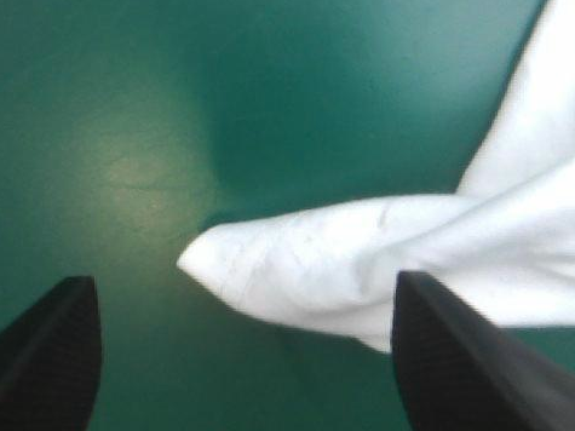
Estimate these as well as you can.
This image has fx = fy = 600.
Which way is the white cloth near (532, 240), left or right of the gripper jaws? right
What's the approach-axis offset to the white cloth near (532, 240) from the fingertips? 3.2 cm
